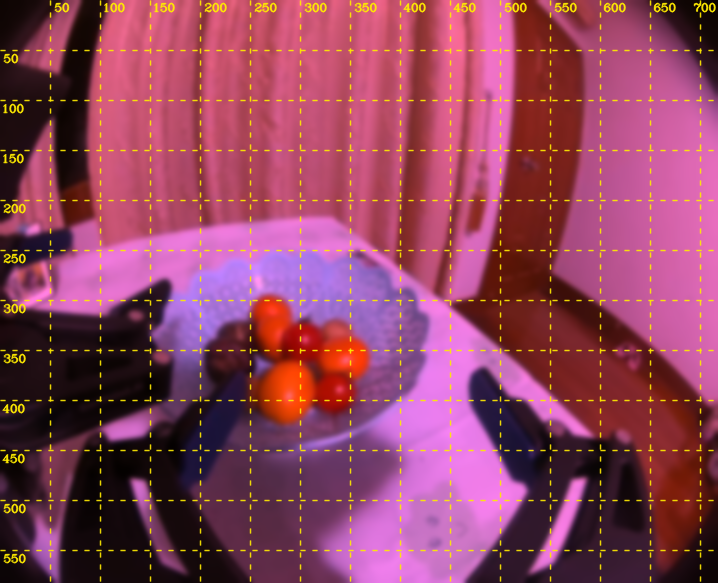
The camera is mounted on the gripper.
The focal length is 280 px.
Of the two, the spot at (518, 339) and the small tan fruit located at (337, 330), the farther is the spot at (518, 339).
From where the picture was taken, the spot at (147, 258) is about 377 millimeters away.
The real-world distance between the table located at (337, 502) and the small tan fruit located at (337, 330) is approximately 134 millimeters.
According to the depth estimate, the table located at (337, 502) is 124 millimeters from the camera.
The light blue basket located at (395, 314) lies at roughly 228 millimeters from the camera.
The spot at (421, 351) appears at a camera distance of 171 millimeters.
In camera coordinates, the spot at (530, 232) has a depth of 1473 millimeters.
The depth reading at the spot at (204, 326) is 217 millimeters.
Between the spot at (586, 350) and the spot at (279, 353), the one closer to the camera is the spot at (279, 353).
